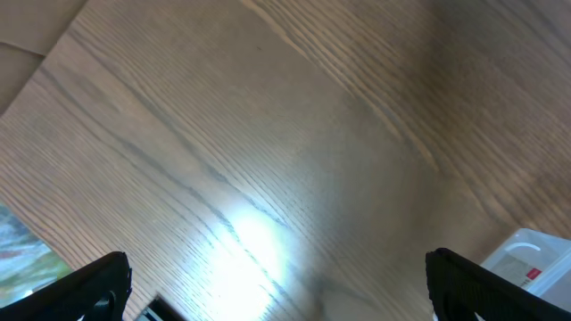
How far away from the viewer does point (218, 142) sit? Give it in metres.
The depth is 0.394 m.
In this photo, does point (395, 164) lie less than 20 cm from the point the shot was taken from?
no
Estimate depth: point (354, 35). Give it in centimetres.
It's about 37.1 cm away.
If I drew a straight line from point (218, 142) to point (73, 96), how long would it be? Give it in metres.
Roughly 0.227 m in a straight line.
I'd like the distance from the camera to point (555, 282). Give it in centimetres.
26.9 cm.
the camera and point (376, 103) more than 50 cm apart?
no
